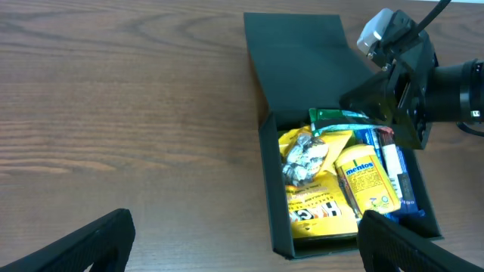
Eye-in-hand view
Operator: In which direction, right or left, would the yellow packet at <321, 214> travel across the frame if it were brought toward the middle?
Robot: Left
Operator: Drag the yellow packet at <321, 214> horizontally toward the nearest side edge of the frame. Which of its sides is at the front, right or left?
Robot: Right
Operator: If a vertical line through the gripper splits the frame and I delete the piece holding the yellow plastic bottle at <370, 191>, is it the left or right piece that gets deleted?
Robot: Right
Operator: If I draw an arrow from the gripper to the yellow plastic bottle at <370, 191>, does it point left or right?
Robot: Right
